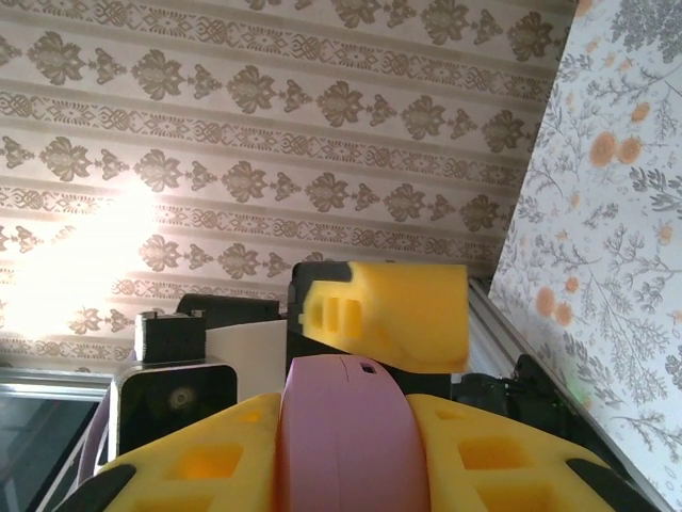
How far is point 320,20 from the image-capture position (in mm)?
598

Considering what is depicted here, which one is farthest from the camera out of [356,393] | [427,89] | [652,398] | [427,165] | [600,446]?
[427,165]

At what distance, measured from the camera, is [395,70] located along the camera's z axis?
2.076 feet

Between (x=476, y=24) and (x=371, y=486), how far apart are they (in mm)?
698

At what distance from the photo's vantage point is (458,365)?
0.10 metres

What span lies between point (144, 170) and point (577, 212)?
626 millimetres

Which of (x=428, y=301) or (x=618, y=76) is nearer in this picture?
(x=428, y=301)

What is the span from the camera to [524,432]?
0.07 meters

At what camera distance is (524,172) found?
713mm

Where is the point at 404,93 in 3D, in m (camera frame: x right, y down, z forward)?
(0.094, -0.253, 0.647)

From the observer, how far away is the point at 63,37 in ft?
1.89

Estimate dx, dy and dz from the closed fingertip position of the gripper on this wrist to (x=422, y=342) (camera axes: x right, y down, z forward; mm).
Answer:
(18, -14, 10)

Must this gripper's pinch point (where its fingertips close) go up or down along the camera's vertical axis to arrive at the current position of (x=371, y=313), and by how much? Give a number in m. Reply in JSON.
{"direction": "up", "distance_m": 0.020}

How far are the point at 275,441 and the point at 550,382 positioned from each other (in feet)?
1.76

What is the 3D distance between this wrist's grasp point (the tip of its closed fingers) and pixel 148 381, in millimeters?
82

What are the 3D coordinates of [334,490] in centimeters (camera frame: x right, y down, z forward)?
(-0.2, 3.7, 6.6)

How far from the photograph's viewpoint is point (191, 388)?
0.15m

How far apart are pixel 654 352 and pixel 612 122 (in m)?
0.26

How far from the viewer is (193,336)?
159 millimetres

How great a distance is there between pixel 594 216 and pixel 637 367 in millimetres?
176

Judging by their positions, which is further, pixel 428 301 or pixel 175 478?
pixel 428 301

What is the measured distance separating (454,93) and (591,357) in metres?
0.43

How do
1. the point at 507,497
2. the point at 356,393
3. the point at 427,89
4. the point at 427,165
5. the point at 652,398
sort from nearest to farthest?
the point at 507,497 → the point at 356,393 → the point at 652,398 → the point at 427,89 → the point at 427,165

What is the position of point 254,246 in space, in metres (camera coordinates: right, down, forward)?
(-0.155, -0.015, 0.719)

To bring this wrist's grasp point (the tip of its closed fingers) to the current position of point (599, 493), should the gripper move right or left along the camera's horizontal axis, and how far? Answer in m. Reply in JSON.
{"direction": "right", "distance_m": 0.033}

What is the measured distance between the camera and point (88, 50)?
58.4 centimetres

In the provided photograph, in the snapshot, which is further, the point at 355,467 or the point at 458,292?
the point at 458,292
